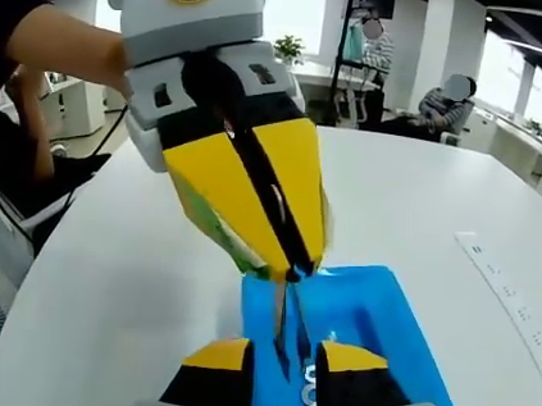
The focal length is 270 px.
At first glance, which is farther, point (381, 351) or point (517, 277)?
point (517, 277)

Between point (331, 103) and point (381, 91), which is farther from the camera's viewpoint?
point (381, 91)

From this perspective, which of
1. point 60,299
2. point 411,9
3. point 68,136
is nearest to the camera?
point 60,299

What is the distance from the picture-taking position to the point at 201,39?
0.121 meters

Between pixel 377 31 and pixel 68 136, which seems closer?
pixel 377 31

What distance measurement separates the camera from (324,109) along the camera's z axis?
2.572m

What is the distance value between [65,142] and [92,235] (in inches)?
127.72

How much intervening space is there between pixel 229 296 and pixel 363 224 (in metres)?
0.200

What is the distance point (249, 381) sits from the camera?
78 millimetres

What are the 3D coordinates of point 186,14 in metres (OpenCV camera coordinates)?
(-0.043, -0.094, 0.107)

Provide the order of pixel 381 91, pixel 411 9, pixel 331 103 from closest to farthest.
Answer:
pixel 331 103, pixel 381 91, pixel 411 9

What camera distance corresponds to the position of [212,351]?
89 mm

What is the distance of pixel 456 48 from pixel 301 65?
2.460 meters

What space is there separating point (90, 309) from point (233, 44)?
247 millimetres

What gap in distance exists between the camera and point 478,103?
348.5 cm

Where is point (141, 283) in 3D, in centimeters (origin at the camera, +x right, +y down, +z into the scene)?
(-12.7, 7.6, 23.4)

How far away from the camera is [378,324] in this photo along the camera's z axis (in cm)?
19.7

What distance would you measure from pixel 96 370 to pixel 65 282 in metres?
0.113

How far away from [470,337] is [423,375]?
116 millimetres

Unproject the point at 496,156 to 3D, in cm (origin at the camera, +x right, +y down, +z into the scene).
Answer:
(237.5, -54.4, 211.0)

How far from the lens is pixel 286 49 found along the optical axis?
2.687 meters

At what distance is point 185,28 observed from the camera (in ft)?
0.368

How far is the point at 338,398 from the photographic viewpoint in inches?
2.46
